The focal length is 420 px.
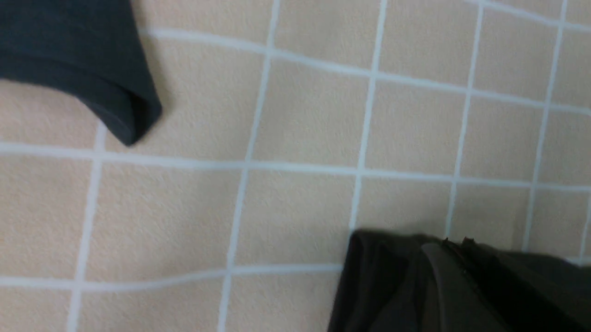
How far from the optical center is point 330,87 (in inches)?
6.01

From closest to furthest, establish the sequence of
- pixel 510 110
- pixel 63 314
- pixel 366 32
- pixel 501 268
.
pixel 501 268
pixel 63 314
pixel 366 32
pixel 510 110

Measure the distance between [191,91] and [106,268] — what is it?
60mm

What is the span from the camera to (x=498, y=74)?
184mm

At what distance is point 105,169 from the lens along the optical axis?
123 mm

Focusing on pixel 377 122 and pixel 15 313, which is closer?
pixel 15 313

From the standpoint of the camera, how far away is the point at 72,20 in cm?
10.8

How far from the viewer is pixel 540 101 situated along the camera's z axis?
0.20 meters

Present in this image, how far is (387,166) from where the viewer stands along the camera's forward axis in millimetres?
166

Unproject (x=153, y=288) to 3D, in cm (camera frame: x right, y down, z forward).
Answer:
(-4.6, 3.8, 13.4)

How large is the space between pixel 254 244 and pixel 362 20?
0.297 feet

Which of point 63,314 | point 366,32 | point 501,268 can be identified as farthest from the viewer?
point 366,32

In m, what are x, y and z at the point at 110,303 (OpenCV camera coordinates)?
(-0.057, 0.041, 0.129)

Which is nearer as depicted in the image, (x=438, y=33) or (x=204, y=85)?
(x=204, y=85)

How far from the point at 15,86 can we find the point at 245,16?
2.71 inches

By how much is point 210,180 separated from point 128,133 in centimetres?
2.9

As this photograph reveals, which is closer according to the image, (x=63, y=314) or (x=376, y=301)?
(x=63, y=314)

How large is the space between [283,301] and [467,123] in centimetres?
10.7

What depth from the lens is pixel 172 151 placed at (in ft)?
0.42

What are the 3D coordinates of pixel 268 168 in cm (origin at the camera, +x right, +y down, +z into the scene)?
(-1.0, -0.1, 14.6)

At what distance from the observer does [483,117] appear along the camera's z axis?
18.3 cm

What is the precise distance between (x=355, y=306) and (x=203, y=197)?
0.07 m

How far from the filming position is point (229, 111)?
133 mm
